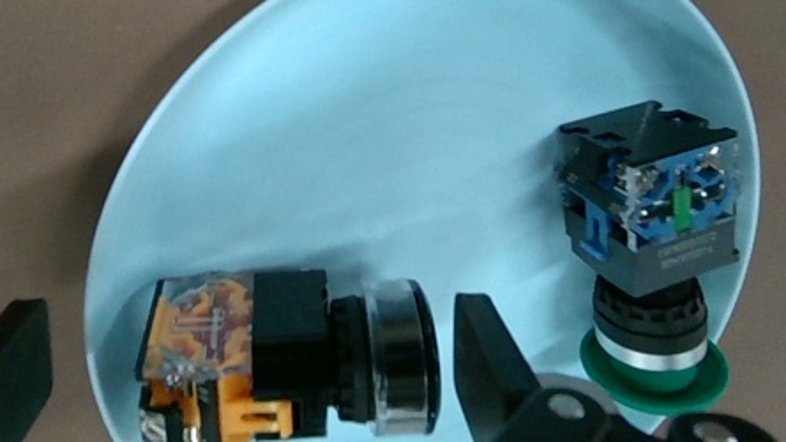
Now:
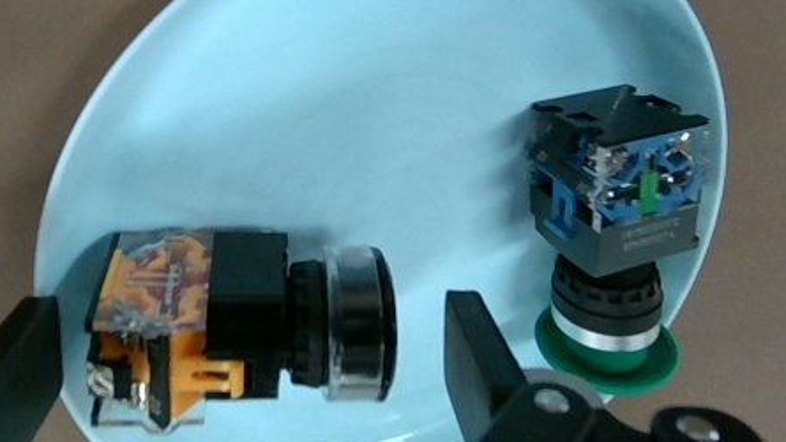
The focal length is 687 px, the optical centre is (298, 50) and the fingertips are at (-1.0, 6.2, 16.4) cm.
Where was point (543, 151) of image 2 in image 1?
[572, 173]
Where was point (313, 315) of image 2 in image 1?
[356, 351]
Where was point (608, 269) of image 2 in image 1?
[648, 288]
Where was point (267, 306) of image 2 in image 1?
[310, 345]
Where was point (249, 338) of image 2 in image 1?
[295, 377]
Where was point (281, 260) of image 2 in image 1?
[321, 298]
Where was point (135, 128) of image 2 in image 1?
[171, 178]
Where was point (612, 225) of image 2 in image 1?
[647, 244]
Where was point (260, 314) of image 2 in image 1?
[304, 352]
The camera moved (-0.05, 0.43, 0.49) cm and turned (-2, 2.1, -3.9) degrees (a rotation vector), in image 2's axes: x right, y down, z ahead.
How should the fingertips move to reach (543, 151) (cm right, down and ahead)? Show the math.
Match in image 1: (572, 173)
Lens distortion: small, but the parallax is too slight for a reliable depth
Estimated depth ≈ 18.4 cm
Right of the camera = (x − centre x) × depth ÷ focal length = (543 − 298) × 18.4 ÷ 687 = 6.6 cm
Down from the camera = (y − centre y) × depth ÷ focal length = (151 − 50) × 18.4 ÷ 687 = 2.7 cm
Offset = (right, down, depth) − fingertips = (6.6, 2.7, 18.4) − (-1.0, 6.2, 16.4) = (7.6, -3.5, 2.0) cm
Between the fingers? no
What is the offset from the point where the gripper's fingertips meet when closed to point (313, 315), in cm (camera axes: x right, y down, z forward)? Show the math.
Match in image 1: (356, 351)
Lens distortion: small
Without the rotation = (356, 351) rotated by (2, -2.1, 3.9) degrees = (311, 325)
Shift in y = 325 − 315 = 10 px
Pixels from centre = 325 − 50 = 275 px
Depth = (focal length × move down − pixels from centre × move ahead) ÷ shift = (687 × 0.43 − 275 × 0.49) ÷ 10 = (295.41 − 134.75) ÷ 10 = 160.66 ÷ 10 = 16.1 cm
Right of the camera = (x − centre x) × depth ÷ focal length = (313 − 298) × 16.1 ÷ 687 = 0.4 cm
Down from the camera = (y − centre y) × depth ÷ focal length = (315 − 50) × 16.1 ÷ 687 = 6.2 cm
Offset = (right, down, depth) − fingertips = (0.4, 6.2, 16.1) − (-1.0, 6.2, 16.4) = (1.4, 0.0, -0.3) cm
Between the fingers? yes
